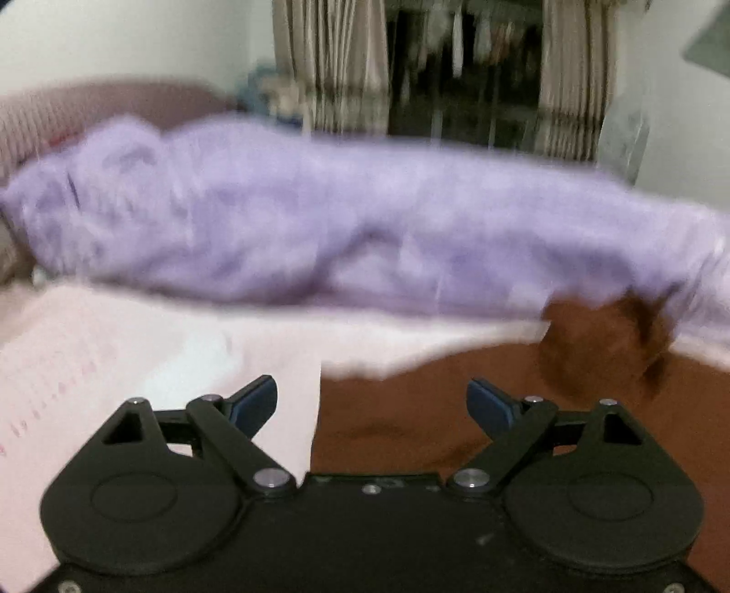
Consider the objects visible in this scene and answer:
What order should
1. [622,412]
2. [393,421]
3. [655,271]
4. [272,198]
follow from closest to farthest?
[622,412] < [393,421] < [655,271] < [272,198]

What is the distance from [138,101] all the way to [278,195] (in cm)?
127.3

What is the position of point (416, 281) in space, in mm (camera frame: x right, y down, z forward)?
(40, -15, 330)

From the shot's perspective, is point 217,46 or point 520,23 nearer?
point 217,46

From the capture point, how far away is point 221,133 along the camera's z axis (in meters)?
1.069

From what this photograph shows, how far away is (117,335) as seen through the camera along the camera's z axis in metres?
0.290

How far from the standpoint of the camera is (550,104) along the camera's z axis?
175.7 centimetres

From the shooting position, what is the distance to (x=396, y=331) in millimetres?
311

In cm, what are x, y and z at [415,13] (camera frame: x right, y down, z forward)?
(31.9, -225.0, 199.9)

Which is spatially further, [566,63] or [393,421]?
[566,63]

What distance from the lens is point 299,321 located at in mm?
324

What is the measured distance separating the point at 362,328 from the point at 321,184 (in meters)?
0.296

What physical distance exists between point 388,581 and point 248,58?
2.803m

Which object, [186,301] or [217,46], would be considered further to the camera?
[217,46]

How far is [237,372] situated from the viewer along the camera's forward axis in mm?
259

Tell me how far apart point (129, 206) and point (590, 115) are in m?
2.490

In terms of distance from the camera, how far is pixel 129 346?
0.906 ft

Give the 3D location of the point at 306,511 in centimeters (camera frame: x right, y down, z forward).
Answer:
(-1.2, 3.7, 5.0)

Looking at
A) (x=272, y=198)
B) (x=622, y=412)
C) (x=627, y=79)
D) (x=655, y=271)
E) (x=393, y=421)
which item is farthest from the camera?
(x=627, y=79)

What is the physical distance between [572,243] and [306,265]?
285mm

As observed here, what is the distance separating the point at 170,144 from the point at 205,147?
0.478 feet

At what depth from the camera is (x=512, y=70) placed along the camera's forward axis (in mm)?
2200

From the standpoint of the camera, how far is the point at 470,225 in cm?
36.3
